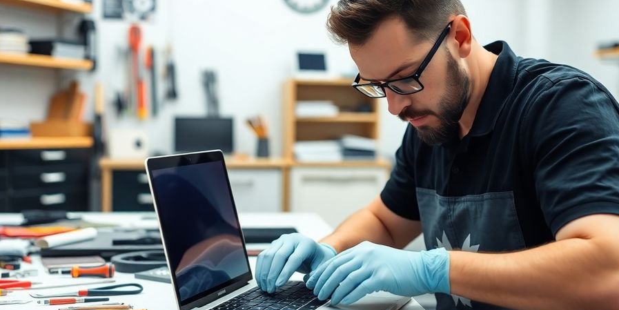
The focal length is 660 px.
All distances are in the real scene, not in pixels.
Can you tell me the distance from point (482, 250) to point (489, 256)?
24 centimetres

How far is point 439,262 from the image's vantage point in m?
1.01

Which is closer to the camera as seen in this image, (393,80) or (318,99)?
(393,80)

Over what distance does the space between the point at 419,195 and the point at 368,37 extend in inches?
17.8

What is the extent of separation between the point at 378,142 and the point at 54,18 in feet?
7.05

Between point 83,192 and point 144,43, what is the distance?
1.02 m

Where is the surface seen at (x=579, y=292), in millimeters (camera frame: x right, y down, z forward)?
(382, 194, 933)

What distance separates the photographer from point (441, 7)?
3.95 ft

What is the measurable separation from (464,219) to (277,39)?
3.23 meters

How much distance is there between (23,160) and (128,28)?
45.8 inches

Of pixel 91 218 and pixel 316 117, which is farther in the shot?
pixel 316 117

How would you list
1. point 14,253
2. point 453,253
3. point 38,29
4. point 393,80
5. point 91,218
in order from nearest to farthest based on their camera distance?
point 453,253 → point 393,80 → point 14,253 → point 91,218 → point 38,29

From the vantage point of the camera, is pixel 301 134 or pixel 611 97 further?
pixel 301 134

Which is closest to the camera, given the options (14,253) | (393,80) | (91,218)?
(393,80)

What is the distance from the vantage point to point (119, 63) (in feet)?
13.7

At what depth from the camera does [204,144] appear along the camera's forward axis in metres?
4.10

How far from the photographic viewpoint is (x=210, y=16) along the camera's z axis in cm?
428

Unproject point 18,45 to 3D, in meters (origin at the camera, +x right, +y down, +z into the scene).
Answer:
(-1.56, -0.59, 3.54)

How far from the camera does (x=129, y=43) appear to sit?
4149mm

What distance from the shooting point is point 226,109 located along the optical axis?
4319 mm

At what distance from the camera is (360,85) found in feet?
4.16

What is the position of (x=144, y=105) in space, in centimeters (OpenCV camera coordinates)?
(-104, -31, 415)

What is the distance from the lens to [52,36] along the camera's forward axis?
13.3 feet
